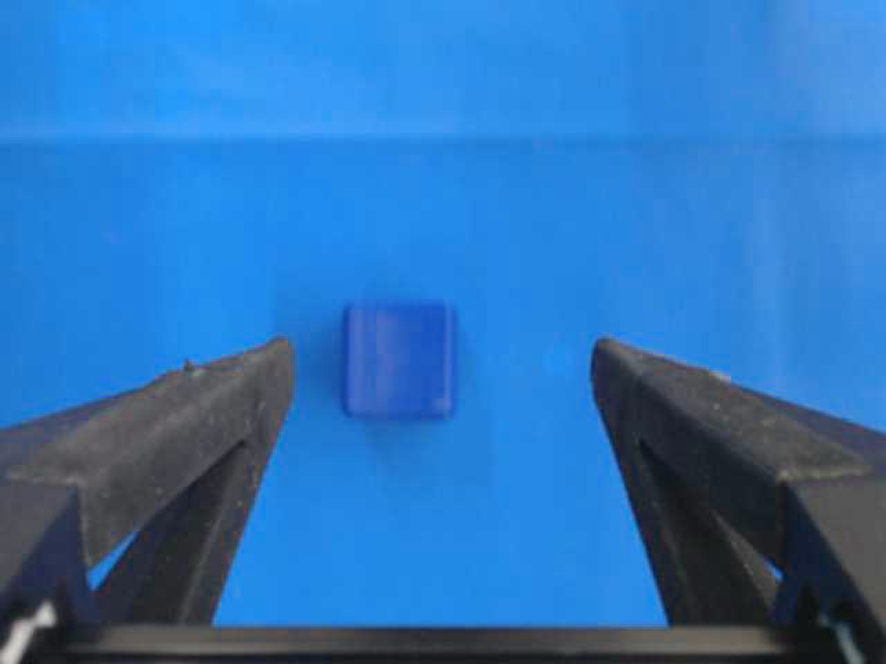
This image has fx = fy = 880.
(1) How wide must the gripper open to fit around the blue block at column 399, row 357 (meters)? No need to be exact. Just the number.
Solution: 0.04
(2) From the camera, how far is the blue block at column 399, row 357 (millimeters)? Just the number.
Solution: 295
